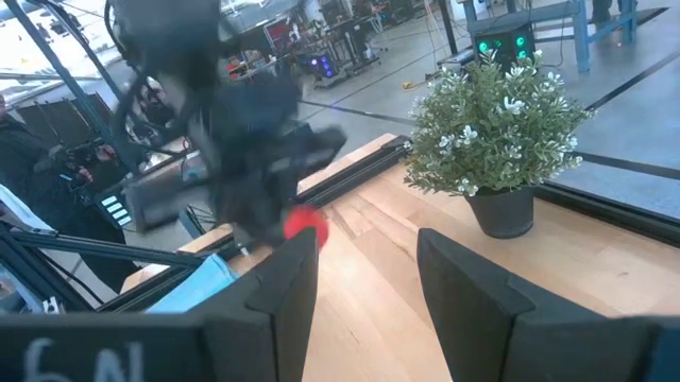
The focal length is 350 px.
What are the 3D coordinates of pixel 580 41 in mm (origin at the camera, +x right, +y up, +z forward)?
(2034, 1245, 2856)

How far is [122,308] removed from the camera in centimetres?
64.4

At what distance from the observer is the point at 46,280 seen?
57.2 centimetres

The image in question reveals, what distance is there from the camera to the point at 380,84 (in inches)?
177.30

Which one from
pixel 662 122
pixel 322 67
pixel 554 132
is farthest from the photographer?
pixel 322 67

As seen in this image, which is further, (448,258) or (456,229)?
(456,229)

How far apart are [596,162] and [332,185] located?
180.4 cm

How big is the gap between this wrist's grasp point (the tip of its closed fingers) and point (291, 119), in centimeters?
17.8

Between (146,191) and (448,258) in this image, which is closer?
(448,258)

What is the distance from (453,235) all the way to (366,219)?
0.570 ft

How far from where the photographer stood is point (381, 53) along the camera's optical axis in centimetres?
471.1

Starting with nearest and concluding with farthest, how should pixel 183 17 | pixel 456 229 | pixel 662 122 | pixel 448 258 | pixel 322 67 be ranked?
pixel 448 258 → pixel 183 17 → pixel 456 229 → pixel 662 122 → pixel 322 67

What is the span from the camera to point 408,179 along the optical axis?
456 millimetres

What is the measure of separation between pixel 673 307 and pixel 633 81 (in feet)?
9.712

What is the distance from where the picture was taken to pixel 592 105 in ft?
7.807

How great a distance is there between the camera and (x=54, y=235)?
57.2 centimetres

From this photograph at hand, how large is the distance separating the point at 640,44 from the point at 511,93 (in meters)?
3.784

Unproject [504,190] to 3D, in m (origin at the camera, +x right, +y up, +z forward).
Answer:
(0.188, -0.001, 0.390)

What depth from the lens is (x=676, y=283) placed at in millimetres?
310

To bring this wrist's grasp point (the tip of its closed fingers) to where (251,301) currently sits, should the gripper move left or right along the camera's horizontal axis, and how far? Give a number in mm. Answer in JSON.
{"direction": "left", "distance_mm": 26}

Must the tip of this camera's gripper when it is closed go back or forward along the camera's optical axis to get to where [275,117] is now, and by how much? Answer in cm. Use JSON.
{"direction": "forward", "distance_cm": 14.5}

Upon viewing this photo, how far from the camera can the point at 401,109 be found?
11.306 ft

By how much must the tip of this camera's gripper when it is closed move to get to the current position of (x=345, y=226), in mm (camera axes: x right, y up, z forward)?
(2, -48, 514)

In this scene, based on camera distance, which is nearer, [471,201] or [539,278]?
[539,278]

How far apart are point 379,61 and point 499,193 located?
15.491 ft

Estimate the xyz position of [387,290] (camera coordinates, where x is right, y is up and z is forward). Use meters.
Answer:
(0.063, -0.131, 0.446)

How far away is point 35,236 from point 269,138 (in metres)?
0.535
